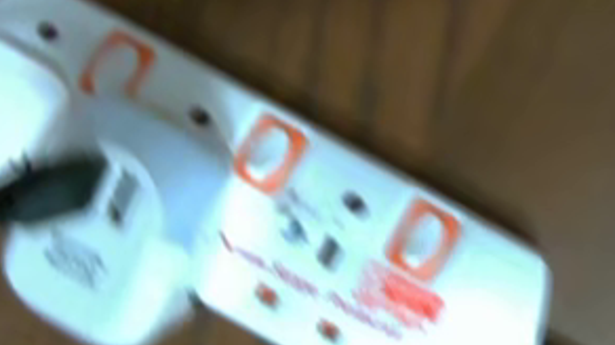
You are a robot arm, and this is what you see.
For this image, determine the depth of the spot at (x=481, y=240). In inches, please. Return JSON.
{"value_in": 8.1}

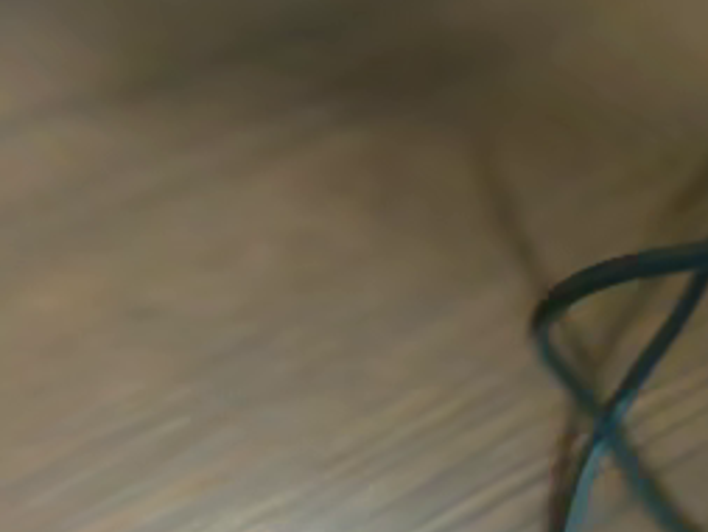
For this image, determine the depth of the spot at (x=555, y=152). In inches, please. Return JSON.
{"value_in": 10.1}

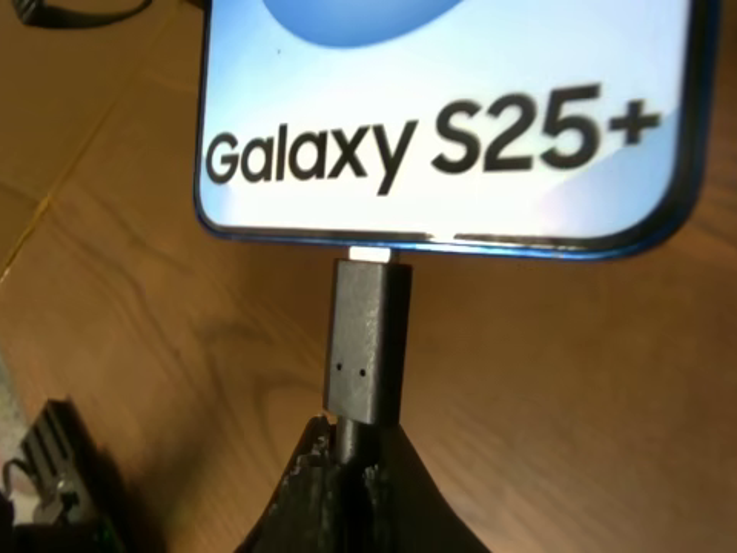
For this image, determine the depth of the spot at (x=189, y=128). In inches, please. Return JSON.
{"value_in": 23.9}

